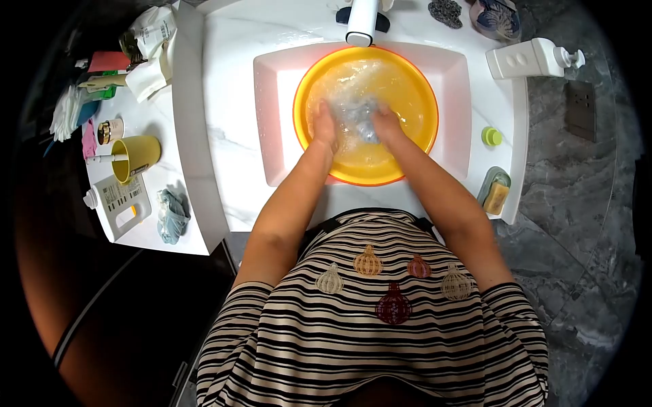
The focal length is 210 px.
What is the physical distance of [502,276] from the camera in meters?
0.183

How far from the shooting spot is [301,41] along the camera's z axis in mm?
355

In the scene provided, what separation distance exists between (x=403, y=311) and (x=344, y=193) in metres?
0.331

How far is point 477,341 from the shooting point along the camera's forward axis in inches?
4.91

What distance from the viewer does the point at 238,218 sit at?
0.524m

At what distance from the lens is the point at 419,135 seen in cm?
44.7

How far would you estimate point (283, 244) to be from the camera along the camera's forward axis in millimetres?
325

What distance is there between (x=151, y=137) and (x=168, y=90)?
112 mm

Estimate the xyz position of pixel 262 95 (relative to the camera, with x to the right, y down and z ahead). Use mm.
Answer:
(-166, -268, 427)

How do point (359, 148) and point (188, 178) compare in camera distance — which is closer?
point (188, 178)

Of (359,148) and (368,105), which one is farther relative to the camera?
(359,148)

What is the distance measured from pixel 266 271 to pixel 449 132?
539 millimetres

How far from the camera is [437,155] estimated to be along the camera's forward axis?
0.550 metres

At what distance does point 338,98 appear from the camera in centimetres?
44.2

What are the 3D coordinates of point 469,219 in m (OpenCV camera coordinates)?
(0.212, 0.018, 0.274)

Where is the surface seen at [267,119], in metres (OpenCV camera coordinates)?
(-0.161, -0.219, 0.466)

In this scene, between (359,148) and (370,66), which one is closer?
(370,66)

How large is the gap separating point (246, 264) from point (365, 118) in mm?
389

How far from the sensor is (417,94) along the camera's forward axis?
0.414m

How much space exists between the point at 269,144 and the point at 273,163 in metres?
0.049

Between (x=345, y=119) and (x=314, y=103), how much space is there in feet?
0.268
